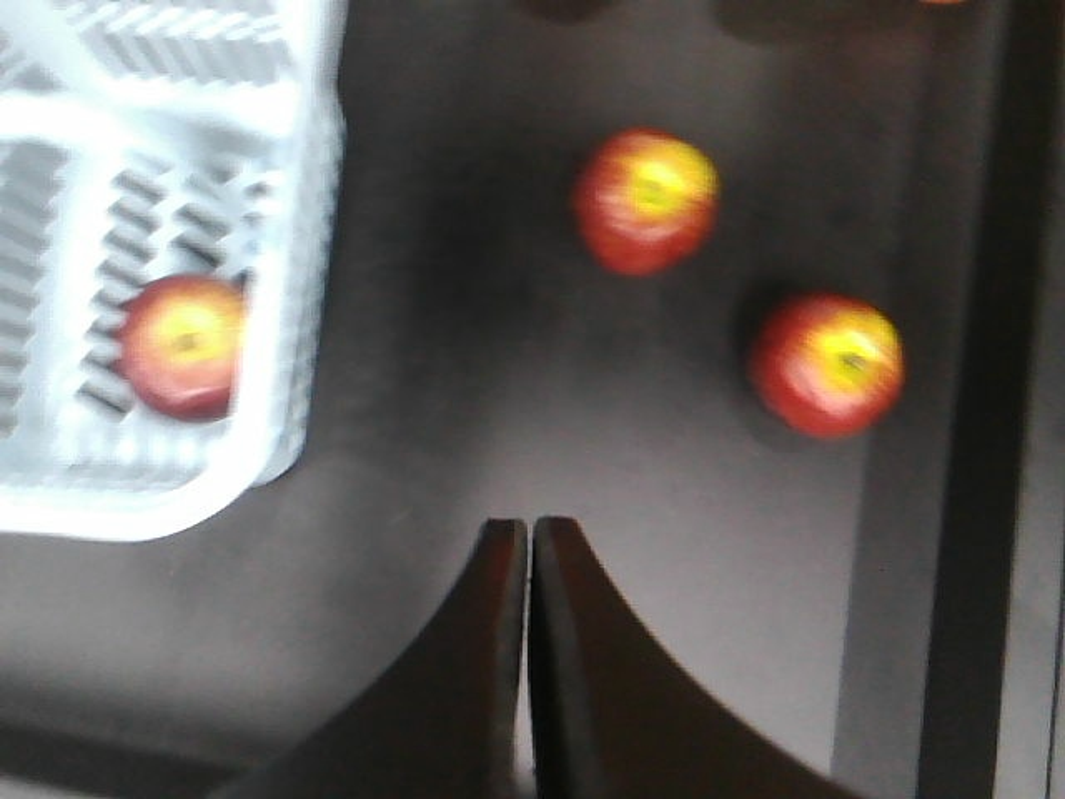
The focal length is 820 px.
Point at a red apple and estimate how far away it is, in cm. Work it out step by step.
Position in the image: (183, 328)
Edge pixels: (167, 414), (189, 276)
Size in pixels = √((189 - 167)² + (414 - 276)²) = 140 px
Physical size ≈ 7.1 cm
Distance = focal length · physical size / size in pixels = 820 · 7.1 / 140 = 41.6 cm
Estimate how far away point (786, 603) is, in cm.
46.4
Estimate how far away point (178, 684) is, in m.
0.460
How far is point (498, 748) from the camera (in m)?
0.065
